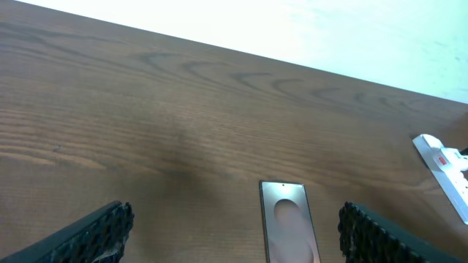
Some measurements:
the phone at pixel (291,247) offset above or below gripper aim (wrist camera)	Down: 21.4 centimetres.
forward distance from fingertips along the gripper's axis to the phone	15.2 centimetres.
the phone left-right relation to gripper	Right.
